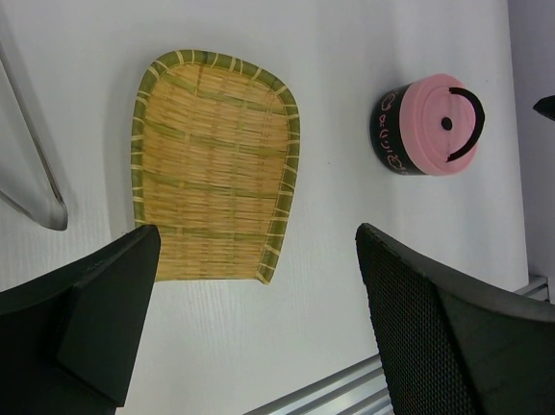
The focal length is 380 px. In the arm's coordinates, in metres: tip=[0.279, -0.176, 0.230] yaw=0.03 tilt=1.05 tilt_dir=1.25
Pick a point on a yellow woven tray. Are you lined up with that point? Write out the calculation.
Yellow woven tray: pixel (215, 134)
Going straight down, the gripper lands at: (134, 223)
Gap right in the image: about 0.075 m
Gap up in the image: about 0.087 m
Image right, in the arm's axes = (cos(yaw), sin(yaw)) = (cos(0.03), sin(0.03)) = (1.000, 0.030)
Image up, in the arm's axes = (-sin(yaw), cos(yaw)) = (-0.030, 1.000)
Move = gap right * image right + gap up * image up = 0.075 * (1.000, 0.030) + 0.087 * (-0.030, 1.000) = (0.072, 0.089) m
Target = tip + move = (0.279, -0.176) + (0.072, 0.089) = (0.351, -0.087) m
Distance to move = sqrt(0.072^2 + 0.089^2) = 0.114 m
Lined up (within 0.02 m)? 0.114 >= 0.02, so no
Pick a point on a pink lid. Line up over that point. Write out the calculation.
Pink lid: pixel (436, 117)
Going straight down, the gripper lands at: (134, 223)
Gap right in the image: about 0.329 m
Gap up in the image: about 0.120 m
Image right, in the arm's axes = (cos(yaw), sin(yaw)) = (cos(0.03), sin(0.03)) = (1.000, 0.030)
Image up, in the arm's axes = (-sin(yaw), cos(yaw)) = (-0.030, 1.000)
Move = gap right * image right + gap up * image up = 0.329 * (1.000, 0.030) + 0.120 * (-0.030, 1.000) = (0.325, 0.130) m
Target = tip + move = (0.279, -0.176) + (0.325, 0.130) = (0.604, -0.046) m
Distance to move = sqrt(0.325^2 + 0.130^2) = 0.350 m
Lined up before moving (within 0.02 m)? 0.350 >= 0.02, so no
